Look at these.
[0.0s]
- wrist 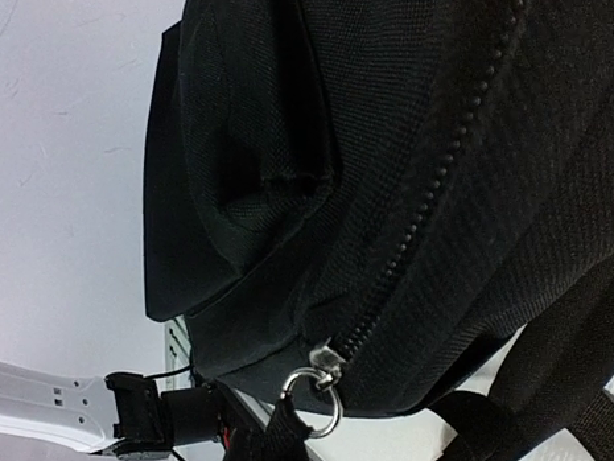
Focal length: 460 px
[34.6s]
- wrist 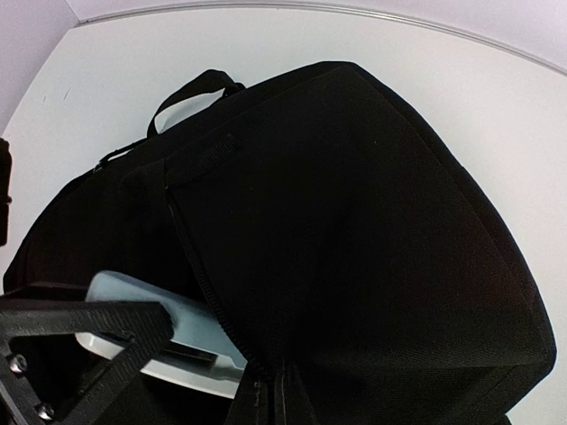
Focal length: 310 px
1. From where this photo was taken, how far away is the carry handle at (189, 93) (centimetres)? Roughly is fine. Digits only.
29
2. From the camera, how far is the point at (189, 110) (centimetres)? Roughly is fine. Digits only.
35
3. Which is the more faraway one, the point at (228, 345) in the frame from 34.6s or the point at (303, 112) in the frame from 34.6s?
point at (303, 112) in the frame from 34.6s
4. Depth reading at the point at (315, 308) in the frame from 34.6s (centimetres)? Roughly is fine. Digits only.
13
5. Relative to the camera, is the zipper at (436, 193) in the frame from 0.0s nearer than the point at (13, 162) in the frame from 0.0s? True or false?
True.
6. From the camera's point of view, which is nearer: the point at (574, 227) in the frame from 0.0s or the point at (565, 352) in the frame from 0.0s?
point at (574, 227) in the frame from 0.0s
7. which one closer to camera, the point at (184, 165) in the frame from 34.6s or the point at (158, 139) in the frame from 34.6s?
point at (184, 165) in the frame from 34.6s
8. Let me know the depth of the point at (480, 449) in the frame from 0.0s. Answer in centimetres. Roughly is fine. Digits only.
19
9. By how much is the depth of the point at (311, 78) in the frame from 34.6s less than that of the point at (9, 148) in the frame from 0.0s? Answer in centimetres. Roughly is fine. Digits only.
28
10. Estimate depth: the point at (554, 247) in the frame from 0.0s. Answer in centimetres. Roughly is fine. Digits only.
9
